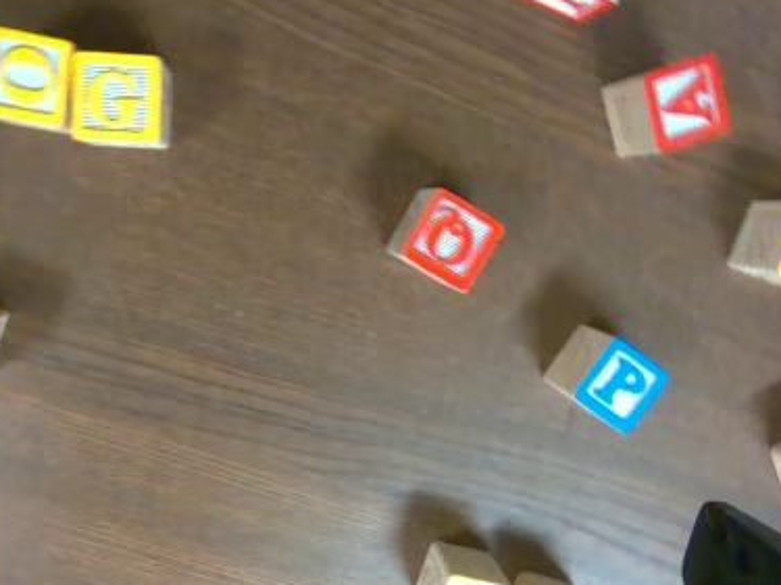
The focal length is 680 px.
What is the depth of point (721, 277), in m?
0.309
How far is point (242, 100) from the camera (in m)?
0.278
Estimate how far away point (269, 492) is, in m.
0.301
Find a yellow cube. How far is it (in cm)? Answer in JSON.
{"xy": [123, 80], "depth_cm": 24.0}
